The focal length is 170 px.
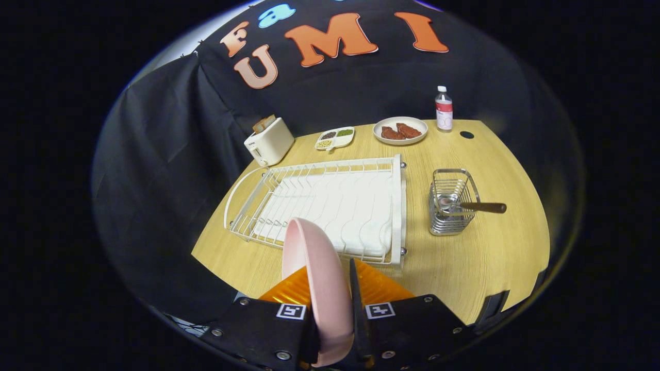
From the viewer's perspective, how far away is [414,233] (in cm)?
27.8

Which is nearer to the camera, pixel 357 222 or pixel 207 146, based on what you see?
pixel 357 222

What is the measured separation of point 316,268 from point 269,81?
0.929 meters

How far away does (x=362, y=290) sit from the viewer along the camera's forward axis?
0.091 meters

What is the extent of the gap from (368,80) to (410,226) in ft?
2.099

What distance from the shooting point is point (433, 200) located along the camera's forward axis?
23.9 cm

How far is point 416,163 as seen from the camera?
40.0cm

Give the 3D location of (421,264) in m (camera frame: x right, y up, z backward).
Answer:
(0.146, -0.140, -0.233)

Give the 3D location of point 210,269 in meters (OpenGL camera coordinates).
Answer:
(-0.389, -0.276, -0.366)

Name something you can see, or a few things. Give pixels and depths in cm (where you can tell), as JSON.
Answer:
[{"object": "plate", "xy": [317, 289], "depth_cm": 8.1}, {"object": "wire basket", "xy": [451, 203]}]

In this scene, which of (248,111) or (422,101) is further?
(248,111)

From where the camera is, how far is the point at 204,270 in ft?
2.127

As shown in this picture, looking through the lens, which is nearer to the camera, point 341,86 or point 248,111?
point 341,86

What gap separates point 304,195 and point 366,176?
16.8cm

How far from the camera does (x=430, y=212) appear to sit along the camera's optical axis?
0.874 ft

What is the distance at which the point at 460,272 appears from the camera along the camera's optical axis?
0.619 ft

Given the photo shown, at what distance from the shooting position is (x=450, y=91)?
0.437m
